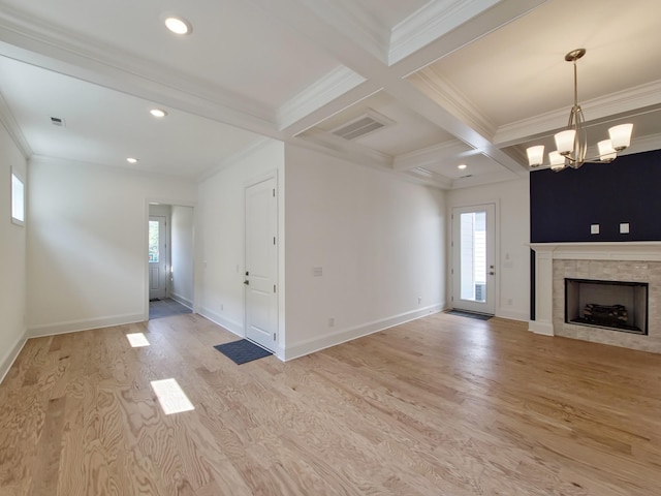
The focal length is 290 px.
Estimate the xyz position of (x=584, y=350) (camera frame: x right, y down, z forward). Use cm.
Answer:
(351, 142, 395)

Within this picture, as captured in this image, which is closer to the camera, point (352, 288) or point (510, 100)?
point (510, 100)

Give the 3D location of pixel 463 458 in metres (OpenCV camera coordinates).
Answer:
(0.91, 1.44, 1.96)

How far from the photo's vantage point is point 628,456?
196 cm

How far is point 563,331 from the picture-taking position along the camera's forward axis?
15.1 ft

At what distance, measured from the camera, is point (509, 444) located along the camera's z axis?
6.85 feet

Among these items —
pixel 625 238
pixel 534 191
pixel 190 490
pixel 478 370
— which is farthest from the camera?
pixel 534 191

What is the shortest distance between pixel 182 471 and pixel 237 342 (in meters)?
2.46

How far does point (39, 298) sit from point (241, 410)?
434 cm

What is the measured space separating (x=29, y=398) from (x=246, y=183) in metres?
3.30

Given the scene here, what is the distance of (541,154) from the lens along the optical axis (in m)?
3.03

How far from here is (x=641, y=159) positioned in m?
4.04

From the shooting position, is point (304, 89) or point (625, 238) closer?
point (304, 89)

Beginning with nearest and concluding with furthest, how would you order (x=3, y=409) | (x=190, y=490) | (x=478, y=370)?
1. (x=190, y=490)
2. (x=3, y=409)
3. (x=478, y=370)

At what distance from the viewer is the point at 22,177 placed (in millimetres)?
4086

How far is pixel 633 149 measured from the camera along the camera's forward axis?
407 centimetres

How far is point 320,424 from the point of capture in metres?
2.33

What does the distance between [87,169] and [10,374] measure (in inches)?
131

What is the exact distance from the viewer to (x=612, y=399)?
2.68 metres

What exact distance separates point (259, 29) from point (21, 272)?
4734 millimetres

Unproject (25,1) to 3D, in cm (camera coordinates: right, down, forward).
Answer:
(-189, -153, 177)

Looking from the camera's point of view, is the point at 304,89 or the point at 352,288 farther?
the point at 352,288

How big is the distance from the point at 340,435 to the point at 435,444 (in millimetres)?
701
